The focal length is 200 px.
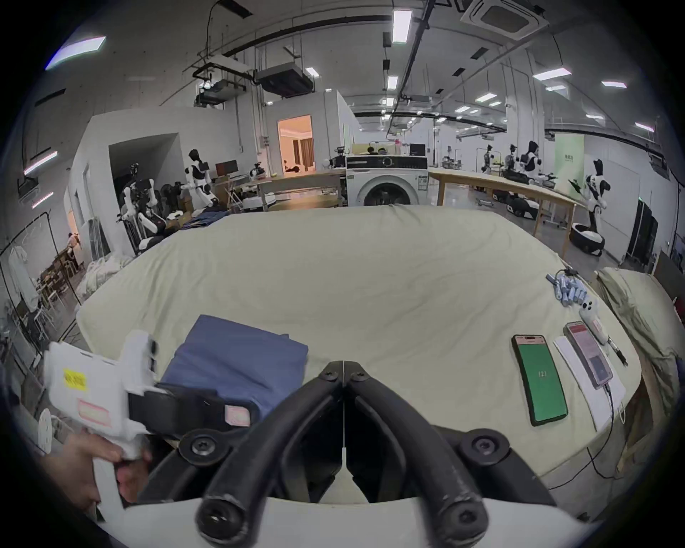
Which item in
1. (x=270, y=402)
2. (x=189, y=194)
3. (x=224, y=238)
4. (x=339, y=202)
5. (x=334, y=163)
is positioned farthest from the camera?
(x=189, y=194)

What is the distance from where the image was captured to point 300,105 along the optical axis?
4694 mm

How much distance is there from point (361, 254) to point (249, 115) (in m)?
6.581

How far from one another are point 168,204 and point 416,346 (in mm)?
5184

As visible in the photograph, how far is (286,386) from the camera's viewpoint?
0.734ft

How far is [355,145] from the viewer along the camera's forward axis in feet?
21.337

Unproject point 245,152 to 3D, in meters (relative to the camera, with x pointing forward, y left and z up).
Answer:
(4.941, 2.912, 3.668)

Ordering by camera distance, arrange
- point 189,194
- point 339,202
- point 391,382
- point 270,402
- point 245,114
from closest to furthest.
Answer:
point 270,402
point 391,382
point 339,202
point 189,194
point 245,114

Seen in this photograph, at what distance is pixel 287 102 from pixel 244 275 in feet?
22.597

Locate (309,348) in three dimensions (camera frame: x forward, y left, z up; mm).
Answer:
(296, 50, -114)

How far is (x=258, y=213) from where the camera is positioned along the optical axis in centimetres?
113.8

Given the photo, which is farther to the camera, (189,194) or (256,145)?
(256,145)

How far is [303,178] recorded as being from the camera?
146.8 cm

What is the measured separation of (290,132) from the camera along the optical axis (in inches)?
212.77

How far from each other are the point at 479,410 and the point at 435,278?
0.294 metres

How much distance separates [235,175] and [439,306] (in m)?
6.303

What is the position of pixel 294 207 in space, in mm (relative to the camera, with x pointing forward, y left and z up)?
(1754, 434, 604)

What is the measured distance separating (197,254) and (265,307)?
0.499m

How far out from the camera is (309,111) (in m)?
4.791

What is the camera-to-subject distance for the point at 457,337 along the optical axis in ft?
0.935

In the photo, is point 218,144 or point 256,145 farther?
point 256,145

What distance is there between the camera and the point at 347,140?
5.868 meters
